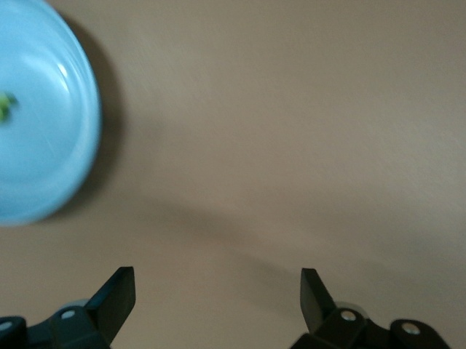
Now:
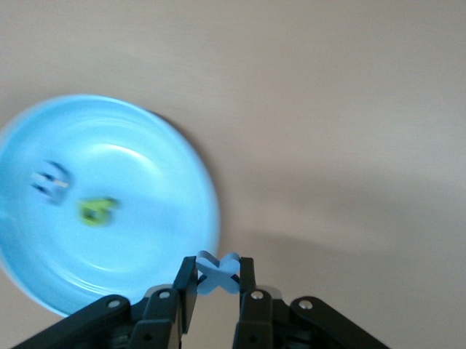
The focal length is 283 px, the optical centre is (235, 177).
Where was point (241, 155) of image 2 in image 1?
[139, 59]
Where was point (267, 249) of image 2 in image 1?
[164, 158]
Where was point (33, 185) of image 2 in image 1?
out of view
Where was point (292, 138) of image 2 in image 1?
[189, 41]
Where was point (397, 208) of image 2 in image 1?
[294, 118]
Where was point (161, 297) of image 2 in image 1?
on the gripper
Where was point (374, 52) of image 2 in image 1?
out of view
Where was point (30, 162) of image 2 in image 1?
out of view
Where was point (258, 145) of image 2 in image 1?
[156, 48]
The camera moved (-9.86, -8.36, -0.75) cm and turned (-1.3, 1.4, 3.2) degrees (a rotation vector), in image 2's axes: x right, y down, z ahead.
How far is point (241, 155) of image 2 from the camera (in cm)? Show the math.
In image 1: (139, 59)
Lens distortion: small
Corrected for the turn = (139, 59) rotated by (1.3, -1.4, -3.2) degrees = (123, 56)
Parallax in x = 123 - 241 = -118 px
Pixels from centre = 123 - 235 = -112 px
Depth = (focal length · move right - pixels from centre · move ahead) / parallax = (283 · (-9.86) - (-112) · (-0.75)) / (-118) = (-2790.38 - 84) / (-118) = -2874.38 / (-118) = 24.4 cm
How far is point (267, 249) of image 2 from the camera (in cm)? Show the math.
In image 1: (164, 158)
Lens distortion: small
Corrected for the turn = (164, 158) rotated by (1.3, -1.4, -3.2) degrees = (155, 156)
Parallax in x = 155 - 267 = -112 px
Pixels from centre = 155 - 235 = -80 px
Depth = (focal length · move right - pixels from centre · move ahead) / parallax = (283 · (-9.86) - (-80) · (-0.75)) / (-112) = (-2790.38 - 60) / (-112) = -2850.38 / (-112) = 25.4 cm
